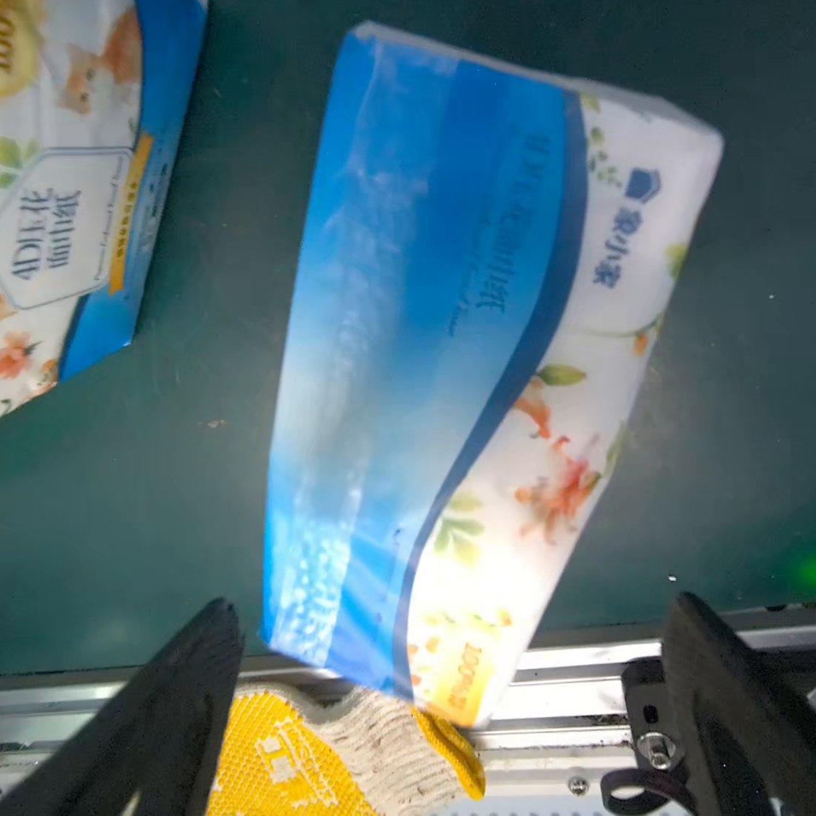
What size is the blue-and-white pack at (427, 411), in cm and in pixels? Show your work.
Real size: about 12.6 cm
Endpoints: (339, 673), (541, 73)
Apparent size = sqrt((541 - 339)^2 + (673 - 73)^2) = 633 px
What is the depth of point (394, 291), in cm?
9.2
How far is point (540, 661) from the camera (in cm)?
22.2
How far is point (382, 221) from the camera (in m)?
0.089
